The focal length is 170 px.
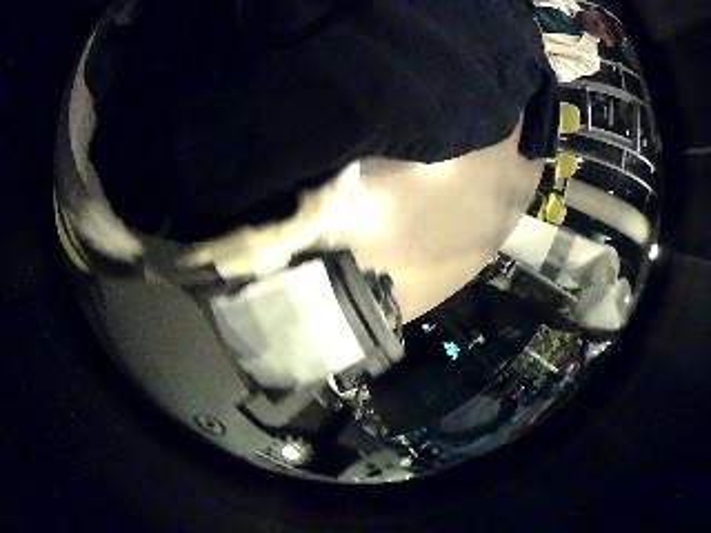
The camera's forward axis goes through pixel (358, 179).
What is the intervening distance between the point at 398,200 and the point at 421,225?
0.081 ft

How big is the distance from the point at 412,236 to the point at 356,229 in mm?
36

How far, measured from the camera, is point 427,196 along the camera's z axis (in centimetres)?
8.8

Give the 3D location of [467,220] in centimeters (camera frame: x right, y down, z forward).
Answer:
(8.3, 3.1, 11.1)

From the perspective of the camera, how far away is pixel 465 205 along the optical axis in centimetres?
10.5

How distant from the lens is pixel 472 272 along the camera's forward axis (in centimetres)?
14.3

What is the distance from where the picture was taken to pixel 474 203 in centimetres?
10.9

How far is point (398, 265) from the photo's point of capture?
93 millimetres

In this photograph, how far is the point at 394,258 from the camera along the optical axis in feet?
0.297

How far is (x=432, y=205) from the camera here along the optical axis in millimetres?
91

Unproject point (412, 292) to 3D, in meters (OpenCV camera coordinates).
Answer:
(0.040, 0.084, 0.107)

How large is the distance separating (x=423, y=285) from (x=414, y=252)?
4.2 cm

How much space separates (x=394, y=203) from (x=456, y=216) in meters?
0.056

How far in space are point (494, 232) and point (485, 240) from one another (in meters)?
0.018

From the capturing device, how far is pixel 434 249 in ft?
0.338

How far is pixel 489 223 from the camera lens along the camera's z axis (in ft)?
0.426

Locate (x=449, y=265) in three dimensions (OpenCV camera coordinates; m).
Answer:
(0.075, 0.070, 0.118)
